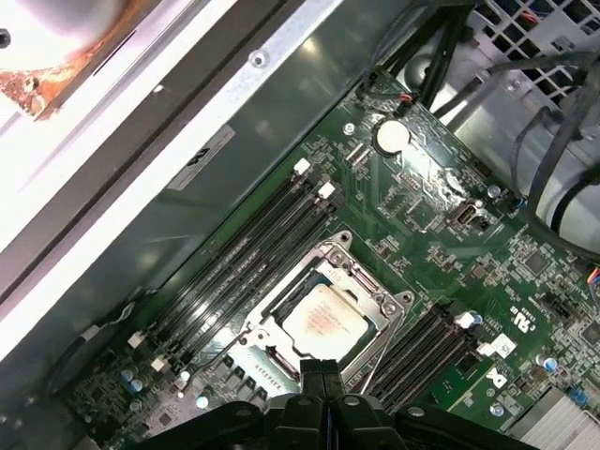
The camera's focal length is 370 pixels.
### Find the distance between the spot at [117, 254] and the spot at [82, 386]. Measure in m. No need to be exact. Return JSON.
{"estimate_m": 0.16}

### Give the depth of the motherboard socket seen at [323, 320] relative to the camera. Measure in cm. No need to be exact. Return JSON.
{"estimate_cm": 23}

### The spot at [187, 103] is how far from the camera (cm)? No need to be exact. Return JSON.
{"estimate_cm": 9}

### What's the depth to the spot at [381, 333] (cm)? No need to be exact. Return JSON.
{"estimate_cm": 24}

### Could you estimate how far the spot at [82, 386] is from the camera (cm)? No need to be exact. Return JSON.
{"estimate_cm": 24}

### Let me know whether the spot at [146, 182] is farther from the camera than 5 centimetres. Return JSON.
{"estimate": true}

